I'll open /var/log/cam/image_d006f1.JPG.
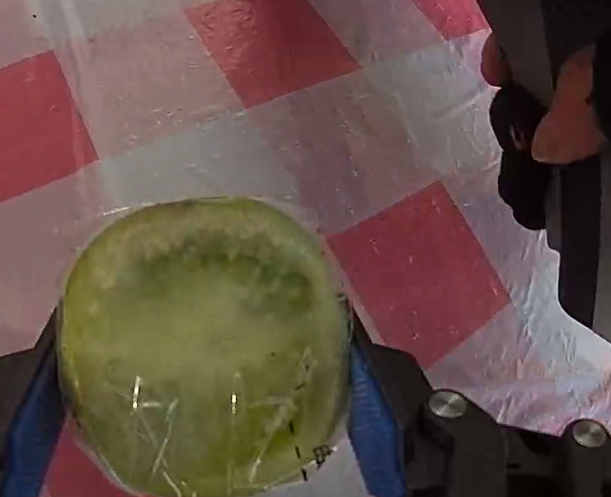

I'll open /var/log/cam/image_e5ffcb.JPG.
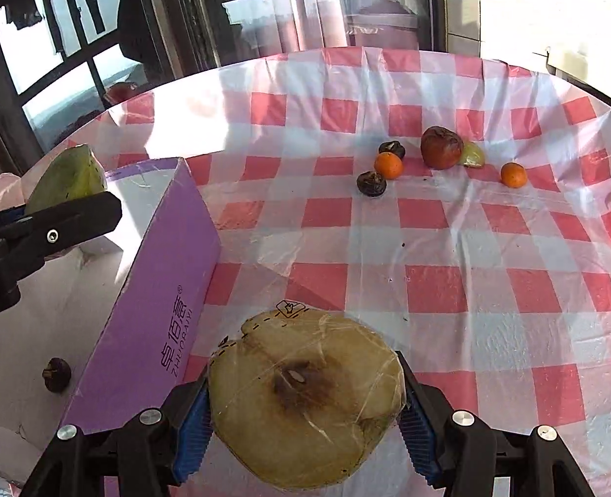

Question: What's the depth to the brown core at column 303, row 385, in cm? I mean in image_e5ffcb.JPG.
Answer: The camera is 8.4 centimeters from the brown core at column 303, row 385.

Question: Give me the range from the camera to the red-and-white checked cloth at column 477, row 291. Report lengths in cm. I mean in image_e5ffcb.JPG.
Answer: 25.6 centimeters from the camera.

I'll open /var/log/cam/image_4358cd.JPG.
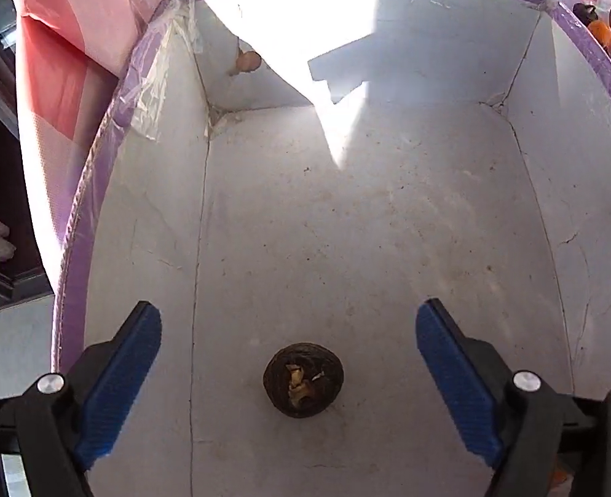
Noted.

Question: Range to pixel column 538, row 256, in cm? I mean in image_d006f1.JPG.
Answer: Looks like 19.9 centimeters.

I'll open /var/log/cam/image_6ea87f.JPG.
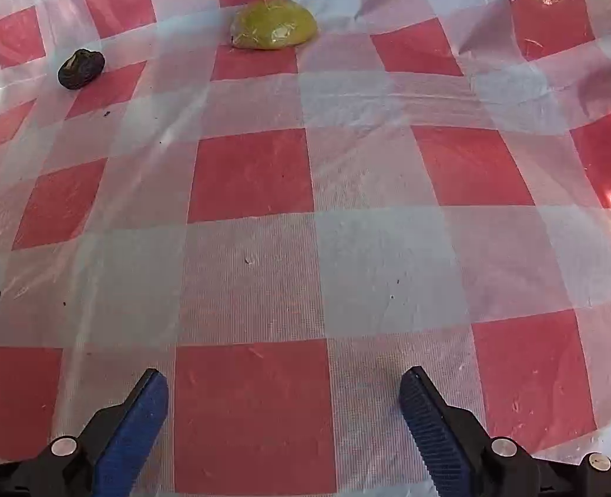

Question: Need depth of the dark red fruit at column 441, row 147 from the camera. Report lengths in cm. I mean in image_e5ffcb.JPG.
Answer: It's 37.3 centimeters away.

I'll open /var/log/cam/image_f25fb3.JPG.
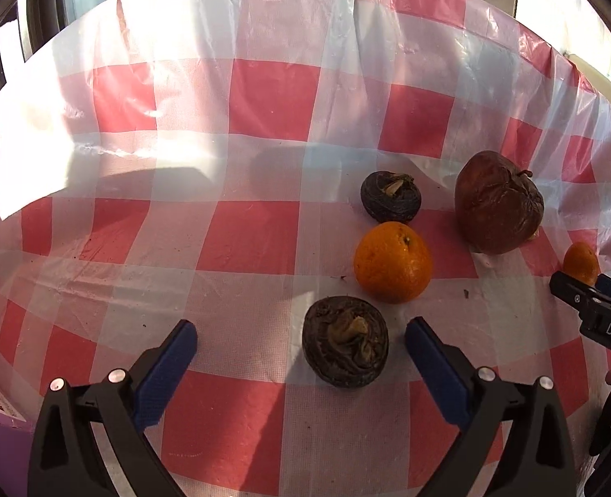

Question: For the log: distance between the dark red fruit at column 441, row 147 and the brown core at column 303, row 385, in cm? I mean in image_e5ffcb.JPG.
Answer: Best guess: 39.0 centimeters.

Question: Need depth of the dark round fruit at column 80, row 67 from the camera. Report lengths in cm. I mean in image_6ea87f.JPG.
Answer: Approximately 21.8 centimeters.

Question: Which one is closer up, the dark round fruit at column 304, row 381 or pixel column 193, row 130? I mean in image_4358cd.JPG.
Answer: The dark round fruit at column 304, row 381 sits closer.

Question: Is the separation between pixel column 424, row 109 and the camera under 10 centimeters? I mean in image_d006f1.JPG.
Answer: no

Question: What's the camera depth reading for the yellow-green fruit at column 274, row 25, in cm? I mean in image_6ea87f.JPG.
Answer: Roughly 22.3 centimeters.

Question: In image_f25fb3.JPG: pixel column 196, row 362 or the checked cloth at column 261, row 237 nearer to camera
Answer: Pixel column 196, row 362, it seems.

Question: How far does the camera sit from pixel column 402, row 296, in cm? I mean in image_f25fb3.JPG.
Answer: Its depth is about 10.8 centimeters.

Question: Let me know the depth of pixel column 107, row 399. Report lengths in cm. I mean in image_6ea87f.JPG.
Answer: Pixel column 107, row 399 sits about 11.7 centimeters away.

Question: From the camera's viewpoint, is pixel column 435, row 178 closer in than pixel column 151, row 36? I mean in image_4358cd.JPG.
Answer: no

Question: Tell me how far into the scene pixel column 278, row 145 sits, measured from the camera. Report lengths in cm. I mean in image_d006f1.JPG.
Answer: Estimated at 18.0 centimeters.

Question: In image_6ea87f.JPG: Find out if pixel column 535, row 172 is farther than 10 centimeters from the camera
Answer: yes

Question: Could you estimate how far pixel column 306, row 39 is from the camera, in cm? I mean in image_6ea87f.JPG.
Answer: Somewhere near 23.4 centimeters.

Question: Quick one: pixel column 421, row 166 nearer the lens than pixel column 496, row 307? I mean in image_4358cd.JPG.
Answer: no

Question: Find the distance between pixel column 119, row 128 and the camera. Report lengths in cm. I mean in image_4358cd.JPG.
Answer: Looks like 14.1 centimeters.

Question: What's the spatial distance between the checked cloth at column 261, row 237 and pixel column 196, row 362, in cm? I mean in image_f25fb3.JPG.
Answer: It comes to 8.0 centimeters.

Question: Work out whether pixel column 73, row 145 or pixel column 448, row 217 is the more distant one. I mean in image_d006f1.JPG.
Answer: That would be pixel column 448, row 217.

